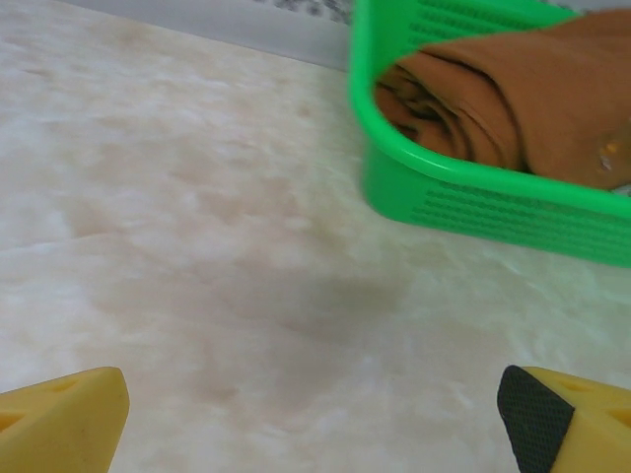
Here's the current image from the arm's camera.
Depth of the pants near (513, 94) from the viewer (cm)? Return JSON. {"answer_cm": 23.4}
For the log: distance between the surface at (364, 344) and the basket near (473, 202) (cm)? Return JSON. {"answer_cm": 12.0}
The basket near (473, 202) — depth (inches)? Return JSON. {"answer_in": 10.3}
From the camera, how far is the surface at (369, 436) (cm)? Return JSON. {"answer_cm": 22.0}
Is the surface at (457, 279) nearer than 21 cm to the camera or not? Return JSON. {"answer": false}
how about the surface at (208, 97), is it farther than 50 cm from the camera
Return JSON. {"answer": false}
